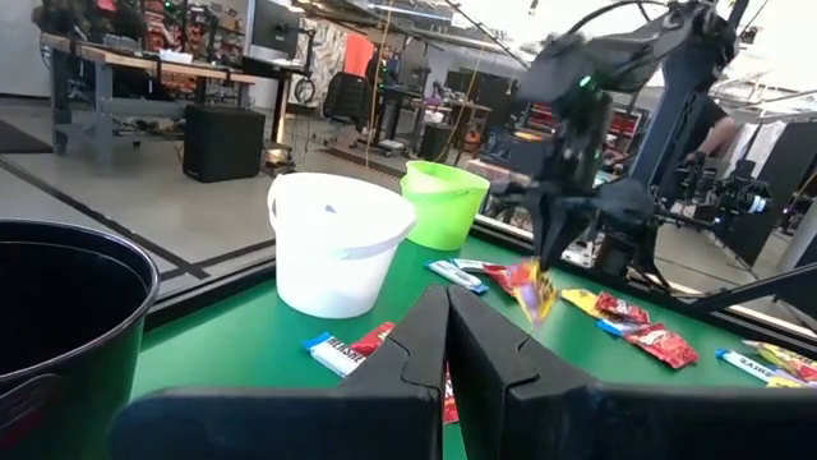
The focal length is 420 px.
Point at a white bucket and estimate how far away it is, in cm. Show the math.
Location: (338, 261)
Edge pixels: (276, 245), (396, 245)
Size in the image = 396 - 276 = 120 px
Real size ~ 11.9 cm
Depth = focal length * real size / size in the image = 420 * 11.9 / 120 = 41.6 cm
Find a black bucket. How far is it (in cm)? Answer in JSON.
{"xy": [78, 275], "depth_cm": 24.4}
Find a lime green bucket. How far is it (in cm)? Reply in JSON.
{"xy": [447, 191], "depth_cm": 63.5}
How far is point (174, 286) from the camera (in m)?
1.940
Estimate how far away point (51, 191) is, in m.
2.582
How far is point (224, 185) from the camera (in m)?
3.421
